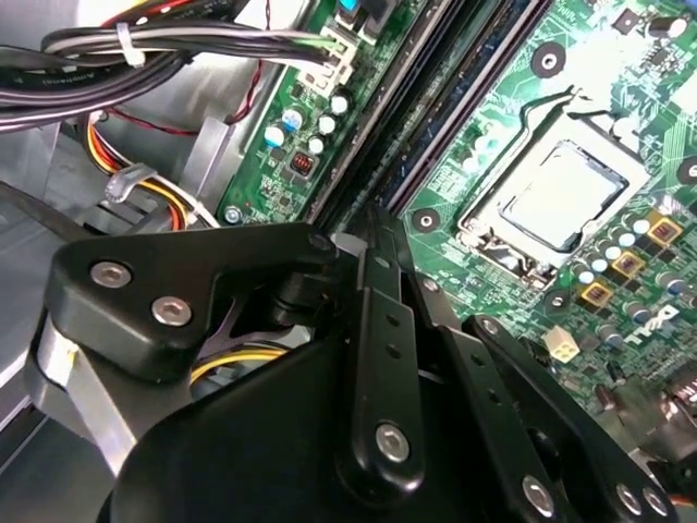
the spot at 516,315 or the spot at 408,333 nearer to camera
The spot at 408,333
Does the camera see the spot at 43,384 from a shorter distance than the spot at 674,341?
Yes
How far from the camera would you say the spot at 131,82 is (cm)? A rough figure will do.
About 12 centimeters
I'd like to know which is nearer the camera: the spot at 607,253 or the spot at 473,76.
The spot at 473,76
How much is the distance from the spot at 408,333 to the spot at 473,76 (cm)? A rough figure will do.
About 11 centimeters
